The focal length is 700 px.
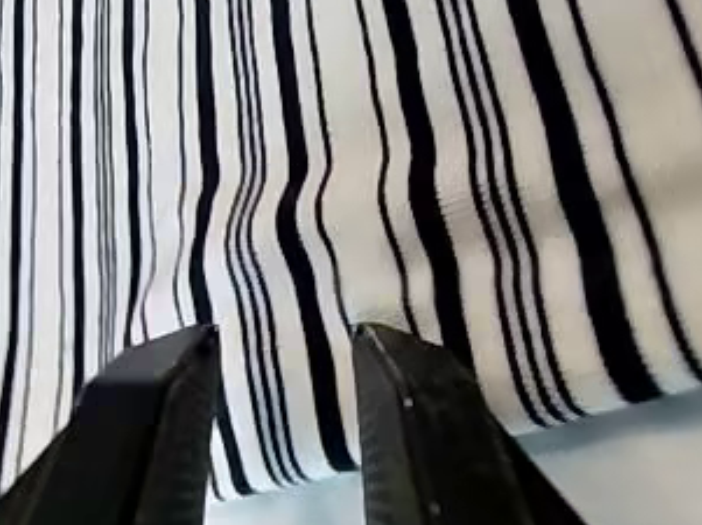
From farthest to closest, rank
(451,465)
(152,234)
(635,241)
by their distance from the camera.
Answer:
(152,234)
(635,241)
(451,465)

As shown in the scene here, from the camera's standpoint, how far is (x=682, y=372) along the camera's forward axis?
0.09 meters

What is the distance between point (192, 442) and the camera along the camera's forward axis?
0.08m

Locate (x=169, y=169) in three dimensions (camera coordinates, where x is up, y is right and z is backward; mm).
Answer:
(18, -36, -139)

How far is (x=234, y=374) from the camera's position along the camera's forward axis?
0.11 metres

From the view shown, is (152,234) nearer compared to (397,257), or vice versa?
(397,257)

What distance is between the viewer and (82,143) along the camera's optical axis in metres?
0.17

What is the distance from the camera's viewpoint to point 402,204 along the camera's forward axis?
0.11 metres

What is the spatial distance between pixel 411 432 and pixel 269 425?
0.144ft

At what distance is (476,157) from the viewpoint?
0.11 meters

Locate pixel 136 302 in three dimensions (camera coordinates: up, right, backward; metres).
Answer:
(-0.008, -0.042, -0.136)

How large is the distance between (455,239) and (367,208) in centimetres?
1.4

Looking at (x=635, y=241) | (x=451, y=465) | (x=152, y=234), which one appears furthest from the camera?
(x=152, y=234)

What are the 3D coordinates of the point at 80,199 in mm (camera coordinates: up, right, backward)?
(14, -62, -160)

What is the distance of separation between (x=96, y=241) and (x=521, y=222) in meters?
0.10

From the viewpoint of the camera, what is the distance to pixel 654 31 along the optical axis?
0.327 feet

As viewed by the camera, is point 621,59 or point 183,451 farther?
point 621,59

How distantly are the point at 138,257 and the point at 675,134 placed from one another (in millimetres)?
96

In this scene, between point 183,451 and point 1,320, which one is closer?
point 183,451

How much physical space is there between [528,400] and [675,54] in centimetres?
4.9

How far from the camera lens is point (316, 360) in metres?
0.11

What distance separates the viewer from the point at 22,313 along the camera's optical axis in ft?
0.53

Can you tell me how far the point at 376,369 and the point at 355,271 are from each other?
0.03 meters
